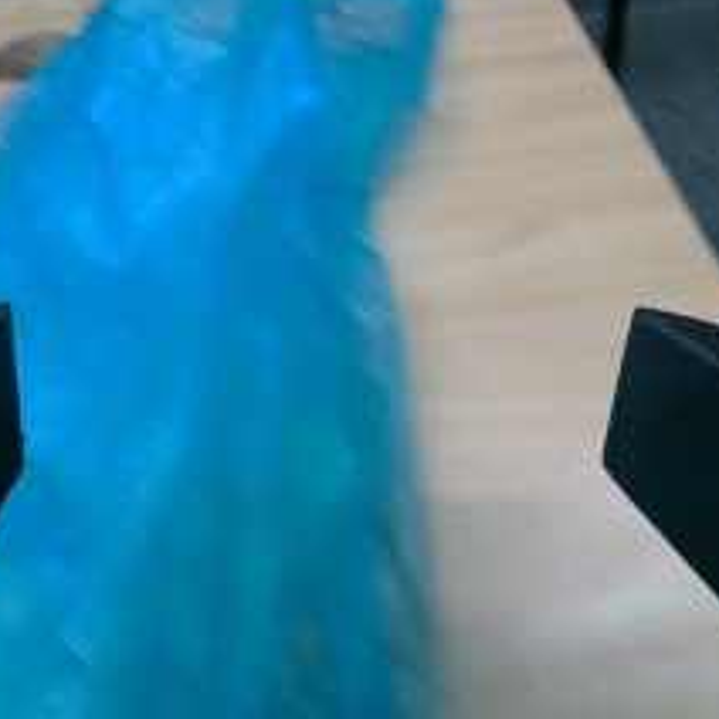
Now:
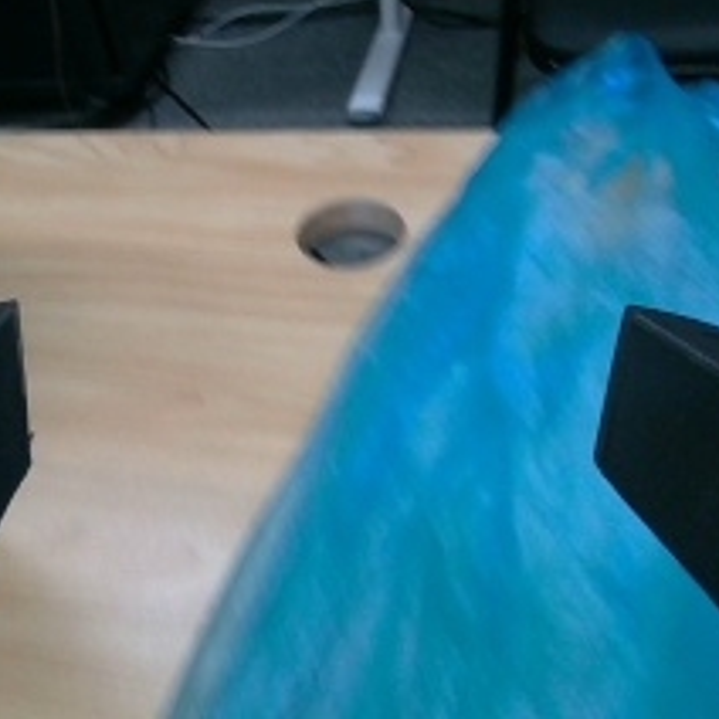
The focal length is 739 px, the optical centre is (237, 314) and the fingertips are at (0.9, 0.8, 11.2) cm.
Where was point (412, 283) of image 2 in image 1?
[45, 83]
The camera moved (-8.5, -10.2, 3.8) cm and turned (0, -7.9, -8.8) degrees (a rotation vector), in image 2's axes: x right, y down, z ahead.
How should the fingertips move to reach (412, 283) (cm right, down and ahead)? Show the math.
Match in image 1: (45, 83)
Lens distortion: small
Corrected for the turn = (45, 83) rotated by (0, 7.9, 8.8) degrees = (187, 70)
Parallax in x = 187 - 412 = -225 px
Pixels from centre = 187 - 237 = -50 px
Depth = (focal length * move right - pixels from centre * move ahead) / parallax = (739 * (-8.5) - (-50) * 3.8) / (-225) = (-6281.5 - (-190)) / (-225) = -6091.5 / (-225) = 27.1 cm
Right of the camera = (x - centre x) * depth / focal length = (412 - 237) * 27.1 / 739 = 6.4 cm
Down from the camera = (y - centre y) * depth / focal length = (283 - 314) * 27.1 / 739 = -1.1 cm
Offset = (right, down, depth) - fingertips = (6.4, -1.1, 27.1) - (0.9, 0.8, 11.2) = (5.5, -1.9, 15.9) cm
Between the fingers? no
